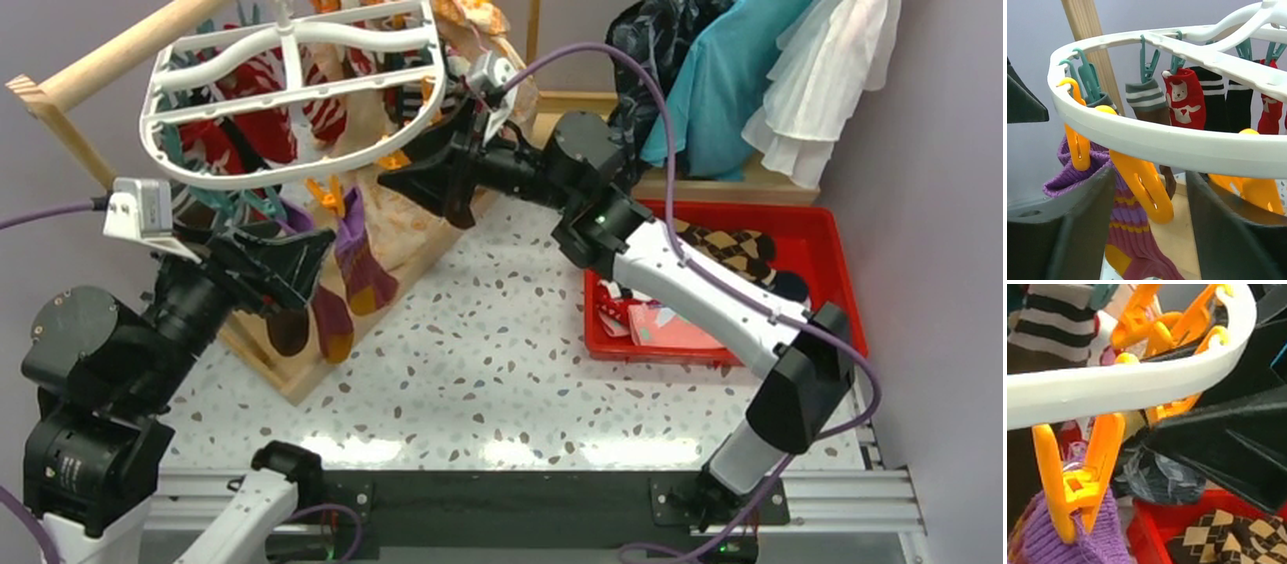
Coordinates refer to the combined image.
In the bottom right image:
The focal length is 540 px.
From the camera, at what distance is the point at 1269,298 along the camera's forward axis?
296 millimetres

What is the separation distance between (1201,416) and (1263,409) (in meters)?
0.028

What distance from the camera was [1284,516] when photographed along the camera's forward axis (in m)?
0.946

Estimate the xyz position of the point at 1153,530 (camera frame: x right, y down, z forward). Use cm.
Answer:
(0.8, 14.4, 71.2)

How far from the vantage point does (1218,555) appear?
75.3 centimetres

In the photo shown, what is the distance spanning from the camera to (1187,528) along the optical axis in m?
0.805

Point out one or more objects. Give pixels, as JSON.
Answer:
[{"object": "orange clip", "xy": [1080, 475]}]

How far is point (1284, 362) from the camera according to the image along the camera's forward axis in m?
0.297

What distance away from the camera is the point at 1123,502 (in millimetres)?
789

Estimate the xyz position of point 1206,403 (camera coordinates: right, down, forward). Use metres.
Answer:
(0.033, -0.010, 0.297)

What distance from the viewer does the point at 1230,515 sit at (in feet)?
2.719

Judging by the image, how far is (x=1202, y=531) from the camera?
2.629 feet
